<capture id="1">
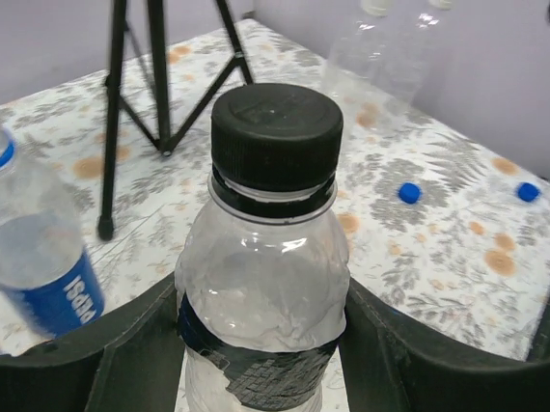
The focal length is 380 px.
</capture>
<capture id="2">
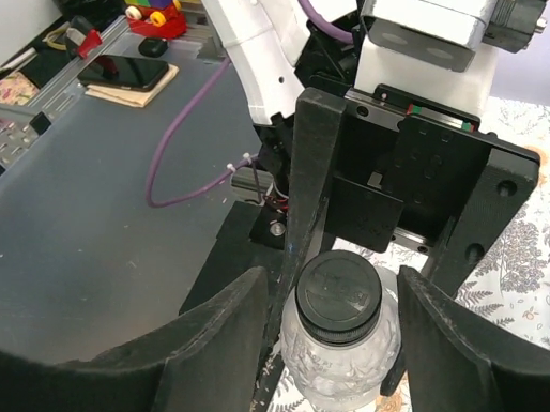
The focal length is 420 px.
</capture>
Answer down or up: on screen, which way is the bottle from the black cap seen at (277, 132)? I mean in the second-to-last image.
down
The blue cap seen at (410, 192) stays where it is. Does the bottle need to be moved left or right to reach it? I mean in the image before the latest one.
right
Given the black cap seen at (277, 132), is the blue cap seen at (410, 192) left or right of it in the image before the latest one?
right
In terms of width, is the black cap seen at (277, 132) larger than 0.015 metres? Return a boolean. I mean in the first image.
true
